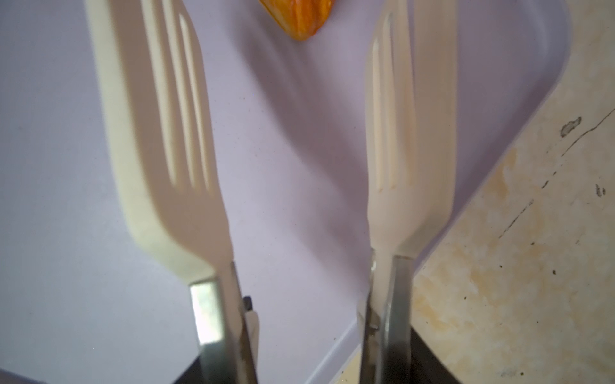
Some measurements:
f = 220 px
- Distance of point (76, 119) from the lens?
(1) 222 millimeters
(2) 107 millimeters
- 2
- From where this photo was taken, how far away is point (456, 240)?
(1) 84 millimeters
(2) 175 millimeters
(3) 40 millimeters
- 2
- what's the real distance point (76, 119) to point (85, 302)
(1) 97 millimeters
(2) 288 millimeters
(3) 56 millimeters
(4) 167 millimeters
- 1
